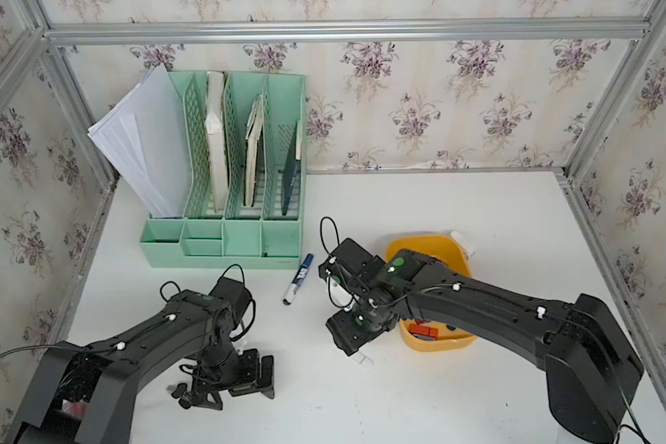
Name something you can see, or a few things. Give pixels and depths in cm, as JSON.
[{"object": "white slider usb drive", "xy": [321, 409], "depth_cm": 85.9}, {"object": "green desk file organizer", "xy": [244, 209], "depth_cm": 115.0}, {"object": "beige notebook in organizer", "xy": [256, 121], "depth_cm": 103.0}, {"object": "white book in organizer", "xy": [216, 118], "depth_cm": 94.5}, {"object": "white paper stack", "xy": [146, 136], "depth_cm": 97.1}]
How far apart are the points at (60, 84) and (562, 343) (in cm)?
104.1
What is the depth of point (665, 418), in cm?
85.8
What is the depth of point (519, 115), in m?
1.169
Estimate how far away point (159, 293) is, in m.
0.683
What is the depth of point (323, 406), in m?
0.860
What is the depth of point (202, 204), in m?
1.153
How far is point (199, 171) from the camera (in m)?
1.117
